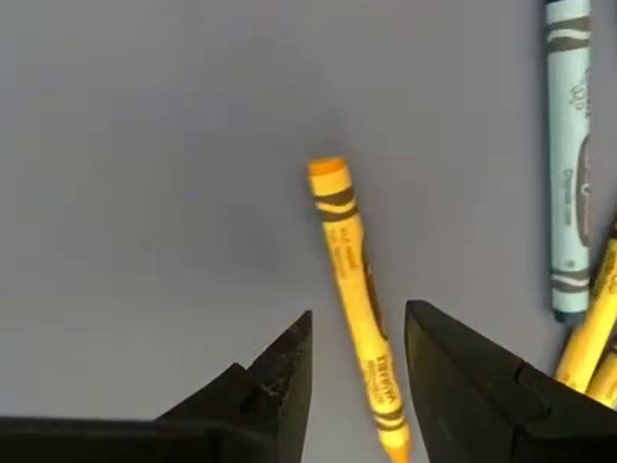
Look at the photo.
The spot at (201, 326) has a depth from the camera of 11.4 cm.
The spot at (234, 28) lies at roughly 9.6 cm from the camera.
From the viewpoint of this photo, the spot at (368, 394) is 12.1 cm away.
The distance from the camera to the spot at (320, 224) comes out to 11.2 cm.
